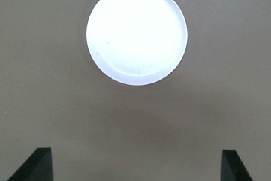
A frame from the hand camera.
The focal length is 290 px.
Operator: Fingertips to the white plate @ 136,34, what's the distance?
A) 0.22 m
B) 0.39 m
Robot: B)
